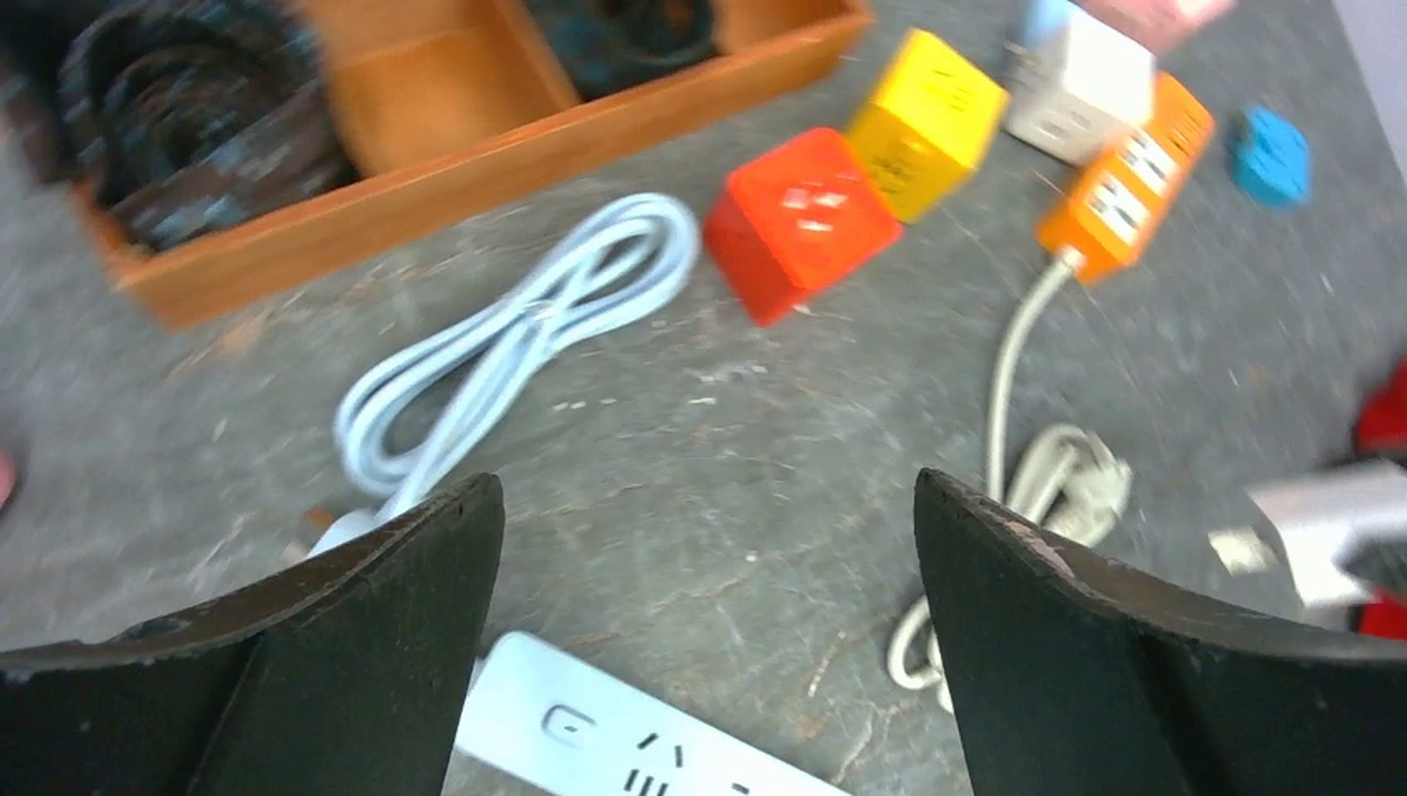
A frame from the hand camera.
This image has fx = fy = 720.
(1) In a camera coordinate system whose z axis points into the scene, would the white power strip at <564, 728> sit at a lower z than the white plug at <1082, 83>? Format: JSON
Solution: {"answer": "yes"}
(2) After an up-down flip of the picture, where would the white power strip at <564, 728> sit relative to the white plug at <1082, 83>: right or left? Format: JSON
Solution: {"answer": "left"}
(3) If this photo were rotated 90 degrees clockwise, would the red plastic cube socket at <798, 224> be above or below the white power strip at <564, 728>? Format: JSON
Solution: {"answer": "below"}
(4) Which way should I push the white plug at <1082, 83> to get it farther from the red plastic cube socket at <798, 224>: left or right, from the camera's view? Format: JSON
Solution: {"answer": "right"}
